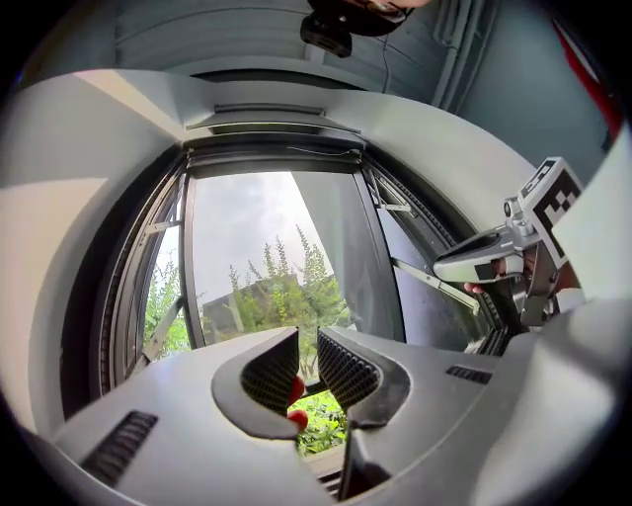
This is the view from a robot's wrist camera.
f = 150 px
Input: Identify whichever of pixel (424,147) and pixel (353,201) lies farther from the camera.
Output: pixel (353,201)
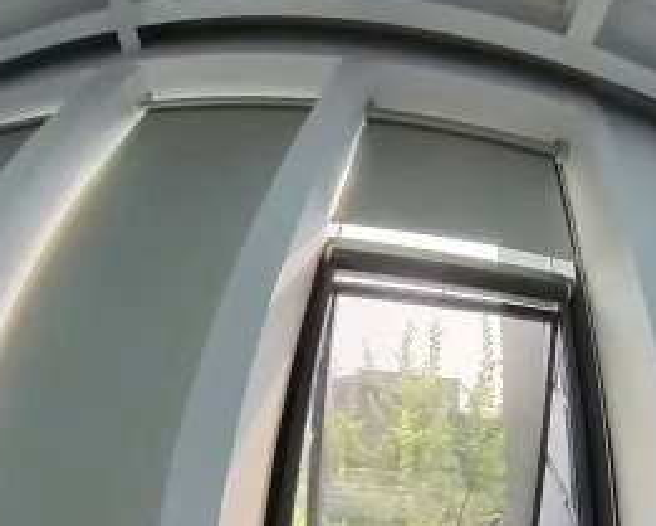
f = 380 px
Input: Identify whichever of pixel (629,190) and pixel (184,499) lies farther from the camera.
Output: pixel (629,190)
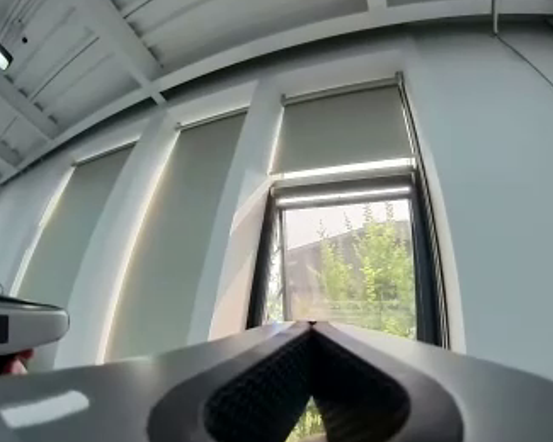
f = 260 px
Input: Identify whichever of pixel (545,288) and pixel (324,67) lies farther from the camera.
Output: pixel (324,67)
